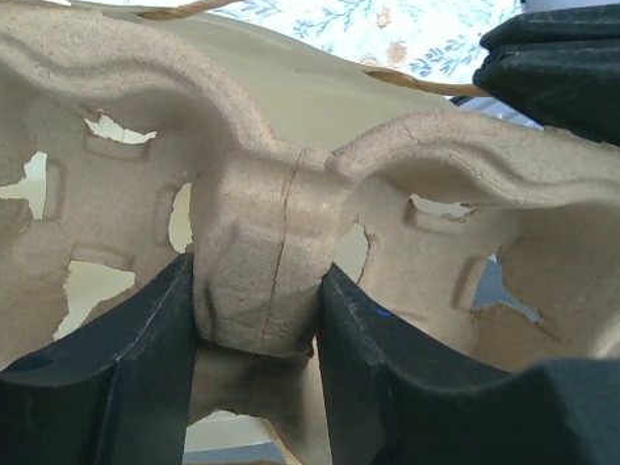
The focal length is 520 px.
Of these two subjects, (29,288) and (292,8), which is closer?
(29,288)

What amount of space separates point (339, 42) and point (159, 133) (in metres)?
0.37

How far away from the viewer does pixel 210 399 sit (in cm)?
14.0

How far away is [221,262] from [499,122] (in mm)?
73

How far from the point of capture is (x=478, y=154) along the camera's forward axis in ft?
0.41

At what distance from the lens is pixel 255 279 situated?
123mm

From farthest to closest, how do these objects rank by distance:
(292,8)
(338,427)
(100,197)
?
1. (292,8)
2. (100,197)
3. (338,427)

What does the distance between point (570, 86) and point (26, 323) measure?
15.8 cm

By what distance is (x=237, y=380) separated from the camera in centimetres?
14.0

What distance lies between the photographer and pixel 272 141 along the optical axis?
116mm

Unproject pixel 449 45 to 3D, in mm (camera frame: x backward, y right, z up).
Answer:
(-550, 147, 198)

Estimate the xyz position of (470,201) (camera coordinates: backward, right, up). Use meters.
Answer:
(-0.142, 0.043, 0.008)

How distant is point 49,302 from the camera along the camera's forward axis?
158 millimetres

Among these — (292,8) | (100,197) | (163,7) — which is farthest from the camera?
(292,8)

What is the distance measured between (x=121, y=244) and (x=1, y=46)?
0.229 ft

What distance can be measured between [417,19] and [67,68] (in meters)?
0.47

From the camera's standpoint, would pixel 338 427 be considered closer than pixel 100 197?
Yes

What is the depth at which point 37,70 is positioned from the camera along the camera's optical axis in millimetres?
108

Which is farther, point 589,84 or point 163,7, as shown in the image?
point 163,7

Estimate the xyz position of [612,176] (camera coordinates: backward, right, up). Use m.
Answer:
(-0.130, 0.072, 0.014)

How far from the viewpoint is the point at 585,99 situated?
11.2cm

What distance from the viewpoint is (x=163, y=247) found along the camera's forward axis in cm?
15.7

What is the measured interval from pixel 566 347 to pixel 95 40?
0.15 metres
